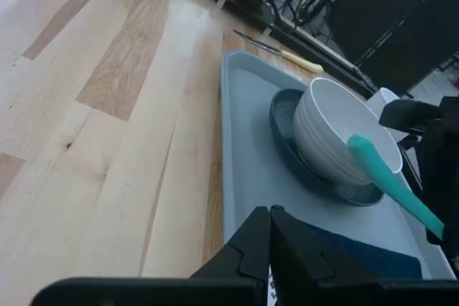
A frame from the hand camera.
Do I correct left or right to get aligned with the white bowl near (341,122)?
right
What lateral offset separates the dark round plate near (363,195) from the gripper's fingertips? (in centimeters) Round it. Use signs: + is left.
-15
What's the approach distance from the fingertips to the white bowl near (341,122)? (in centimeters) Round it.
32
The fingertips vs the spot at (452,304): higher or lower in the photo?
higher
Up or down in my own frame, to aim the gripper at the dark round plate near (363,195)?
down
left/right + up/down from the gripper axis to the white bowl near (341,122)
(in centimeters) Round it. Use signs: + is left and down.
[-13, 4]
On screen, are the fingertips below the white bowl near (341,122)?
yes
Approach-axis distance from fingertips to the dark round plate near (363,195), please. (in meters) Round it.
0.25
